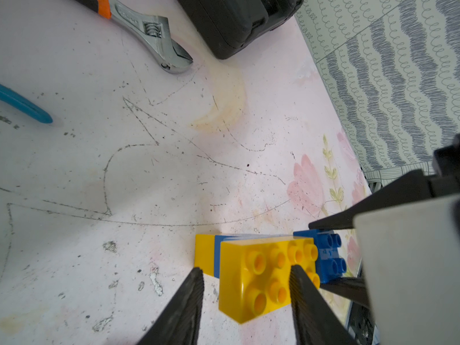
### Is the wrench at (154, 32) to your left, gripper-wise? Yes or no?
yes

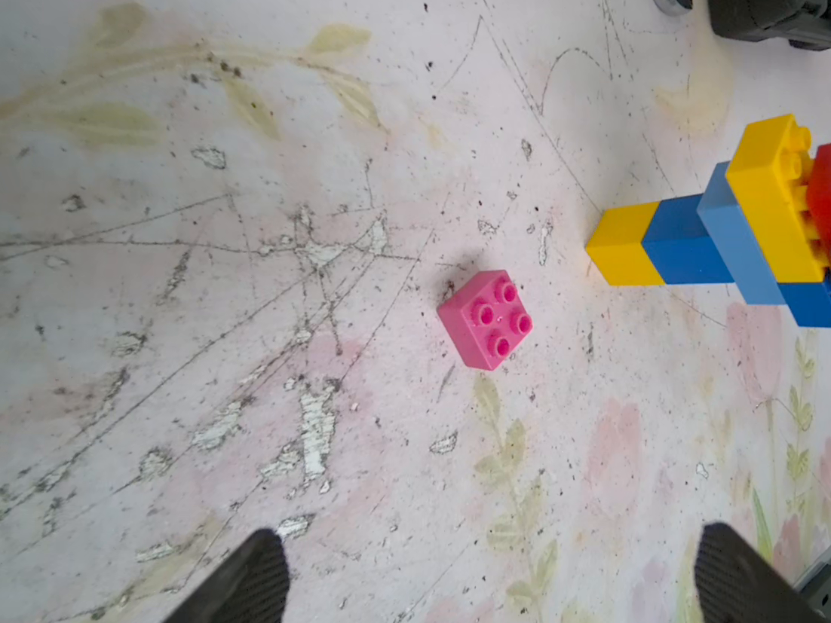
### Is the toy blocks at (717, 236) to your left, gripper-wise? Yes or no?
no

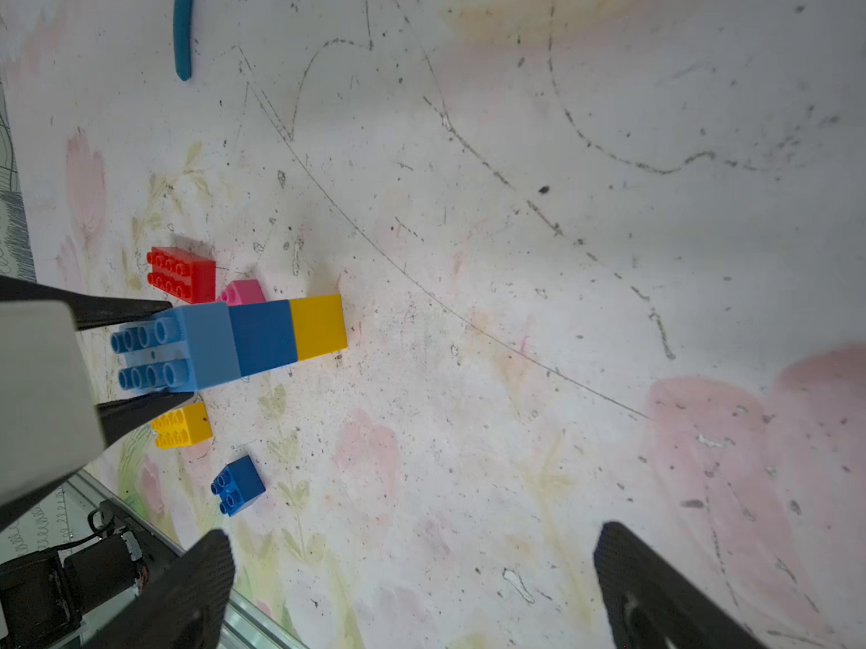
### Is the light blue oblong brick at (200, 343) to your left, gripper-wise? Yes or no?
yes

